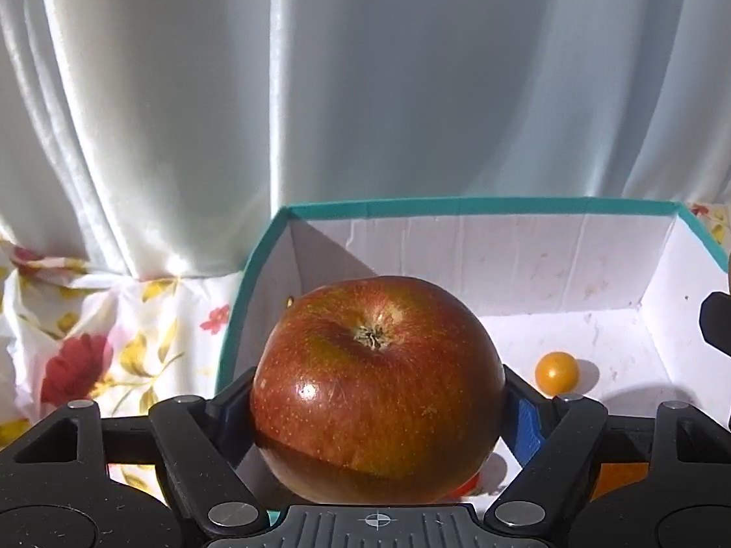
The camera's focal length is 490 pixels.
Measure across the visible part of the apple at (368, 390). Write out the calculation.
Actual span ≈ 5.8 cm
Opposite edges: (251, 390), (504, 390)
Span in the image = 504 - 251 = 253 px
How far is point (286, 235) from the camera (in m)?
0.32
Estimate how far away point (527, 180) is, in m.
0.43
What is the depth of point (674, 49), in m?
0.35
